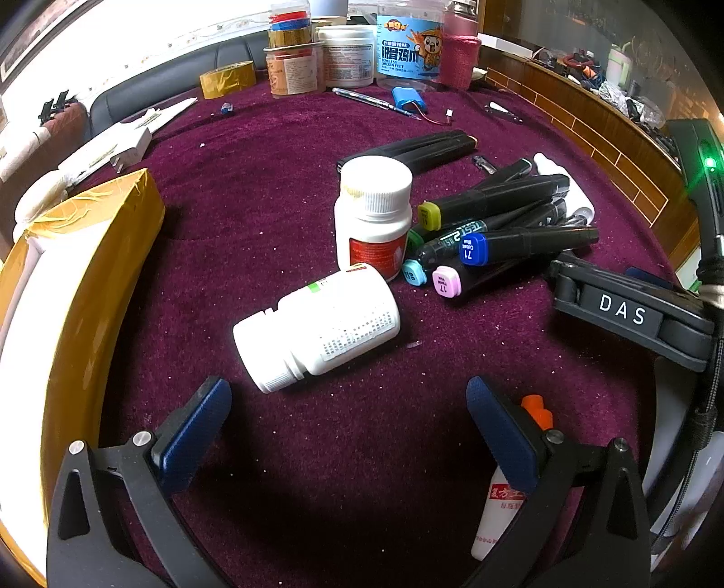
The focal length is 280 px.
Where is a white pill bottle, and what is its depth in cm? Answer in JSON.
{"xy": [373, 211], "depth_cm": 10.2}
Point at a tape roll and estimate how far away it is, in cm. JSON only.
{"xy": [220, 82], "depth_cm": 34.5}
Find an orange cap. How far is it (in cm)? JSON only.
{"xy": [531, 403], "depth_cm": 9.3}
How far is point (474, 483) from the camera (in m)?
0.087
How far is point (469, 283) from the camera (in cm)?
11.5
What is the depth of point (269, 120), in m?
0.267
